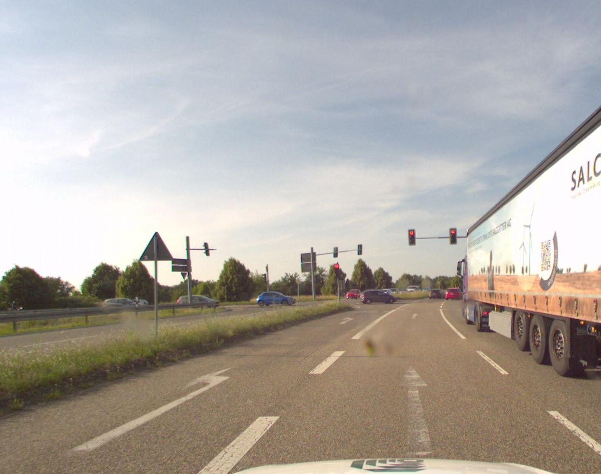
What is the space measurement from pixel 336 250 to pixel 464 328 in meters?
45.4

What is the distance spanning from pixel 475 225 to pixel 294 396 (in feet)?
38.0

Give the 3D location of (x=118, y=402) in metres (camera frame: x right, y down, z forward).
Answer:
(-2.47, 2.29, 6.50)

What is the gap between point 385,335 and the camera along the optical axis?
14552 millimetres

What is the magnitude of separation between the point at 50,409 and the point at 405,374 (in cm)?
526

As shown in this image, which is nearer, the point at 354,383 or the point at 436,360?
the point at 354,383

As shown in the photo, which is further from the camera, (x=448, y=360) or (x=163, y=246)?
(x=163, y=246)

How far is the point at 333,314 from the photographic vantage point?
2827 centimetres

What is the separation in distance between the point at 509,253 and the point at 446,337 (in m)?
4.10

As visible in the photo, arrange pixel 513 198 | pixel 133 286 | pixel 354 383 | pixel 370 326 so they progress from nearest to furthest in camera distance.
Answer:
1. pixel 354 383
2. pixel 513 198
3. pixel 370 326
4. pixel 133 286

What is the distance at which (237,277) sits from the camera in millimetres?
74843

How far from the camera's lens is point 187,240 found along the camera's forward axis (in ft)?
157

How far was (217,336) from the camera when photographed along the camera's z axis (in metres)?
13.3

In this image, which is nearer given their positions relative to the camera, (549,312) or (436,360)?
(549,312)

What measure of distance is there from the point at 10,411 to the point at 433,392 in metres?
5.62

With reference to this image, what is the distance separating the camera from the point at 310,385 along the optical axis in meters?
7.07

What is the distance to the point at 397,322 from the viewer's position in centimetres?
2023

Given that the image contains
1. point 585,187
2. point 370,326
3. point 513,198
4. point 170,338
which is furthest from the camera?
point 370,326

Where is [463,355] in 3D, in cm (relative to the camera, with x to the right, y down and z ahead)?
(373, 267, 951)

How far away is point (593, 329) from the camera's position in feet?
19.7

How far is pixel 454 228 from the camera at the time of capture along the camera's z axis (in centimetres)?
3763

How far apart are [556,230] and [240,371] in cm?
639

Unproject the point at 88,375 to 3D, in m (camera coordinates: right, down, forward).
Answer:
(-3.54, 2.38, 8.18)
